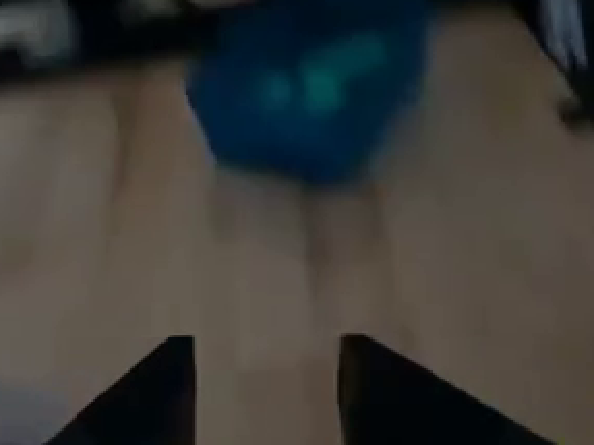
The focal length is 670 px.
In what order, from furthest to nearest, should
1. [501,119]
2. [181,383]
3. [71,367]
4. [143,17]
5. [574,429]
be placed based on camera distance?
[143,17] → [501,119] → [71,367] → [574,429] → [181,383]

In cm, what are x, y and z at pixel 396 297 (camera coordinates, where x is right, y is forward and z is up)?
(5.4, 38.4, -4.2)

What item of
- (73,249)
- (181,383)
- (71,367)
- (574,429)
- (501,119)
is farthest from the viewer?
(501,119)

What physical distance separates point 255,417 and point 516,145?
262mm

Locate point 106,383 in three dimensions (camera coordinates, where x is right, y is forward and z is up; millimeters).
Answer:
(-105, 357, -89)

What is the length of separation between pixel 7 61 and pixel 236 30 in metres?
0.282

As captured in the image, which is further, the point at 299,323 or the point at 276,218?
the point at 276,218

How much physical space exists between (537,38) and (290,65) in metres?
0.198

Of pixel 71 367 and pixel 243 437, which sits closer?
pixel 243 437

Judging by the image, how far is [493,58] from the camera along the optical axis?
0.556 m

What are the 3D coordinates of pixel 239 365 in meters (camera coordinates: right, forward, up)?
(-0.032, 0.359, -0.077)

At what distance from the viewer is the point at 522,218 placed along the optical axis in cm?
42.1

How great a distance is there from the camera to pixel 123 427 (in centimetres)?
7.0

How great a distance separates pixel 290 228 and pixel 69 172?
0.640 ft

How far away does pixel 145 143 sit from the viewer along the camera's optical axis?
1.734 feet

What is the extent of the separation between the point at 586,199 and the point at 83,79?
17.18 inches

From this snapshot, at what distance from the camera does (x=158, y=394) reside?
0.080 meters

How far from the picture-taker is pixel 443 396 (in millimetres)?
84

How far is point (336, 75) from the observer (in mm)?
532

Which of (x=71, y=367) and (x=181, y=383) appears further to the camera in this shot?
(x=71, y=367)

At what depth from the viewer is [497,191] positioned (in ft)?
1.448

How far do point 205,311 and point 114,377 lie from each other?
0.065 m

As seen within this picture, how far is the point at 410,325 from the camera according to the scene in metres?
0.368
